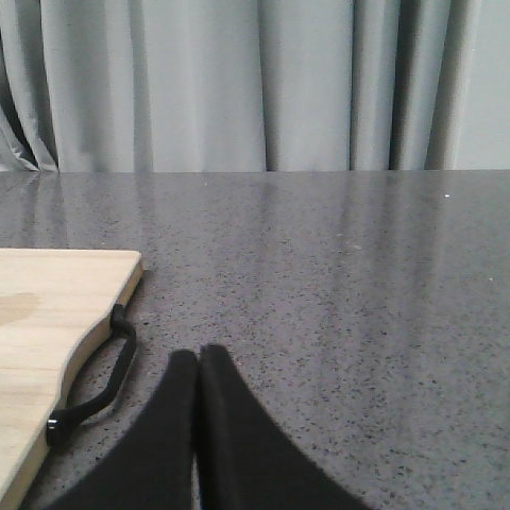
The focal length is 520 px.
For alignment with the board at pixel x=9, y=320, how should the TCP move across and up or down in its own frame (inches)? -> The in-plane displacement from the gripper axis to the board at pixel x=9, y=320 amounts to 4 in left and 3 in down.
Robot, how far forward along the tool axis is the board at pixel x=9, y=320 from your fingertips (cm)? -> Along the gripper's pointing direction, the board at pixel x=9, y=320 lies ahead of the fingertips by 18 cm.
